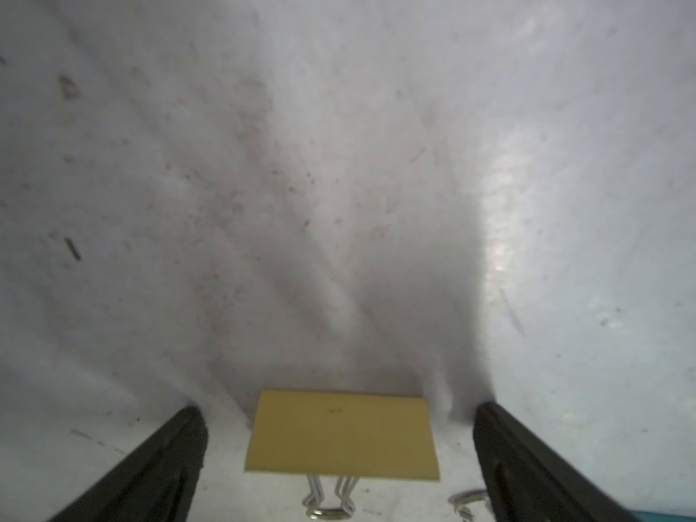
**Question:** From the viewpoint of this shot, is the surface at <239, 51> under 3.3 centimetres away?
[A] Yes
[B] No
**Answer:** B

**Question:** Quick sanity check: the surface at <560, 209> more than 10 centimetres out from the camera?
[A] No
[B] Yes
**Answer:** A

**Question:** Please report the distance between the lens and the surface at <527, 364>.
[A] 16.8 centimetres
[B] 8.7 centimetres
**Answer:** B

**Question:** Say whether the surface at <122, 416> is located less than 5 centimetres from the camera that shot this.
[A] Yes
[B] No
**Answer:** B

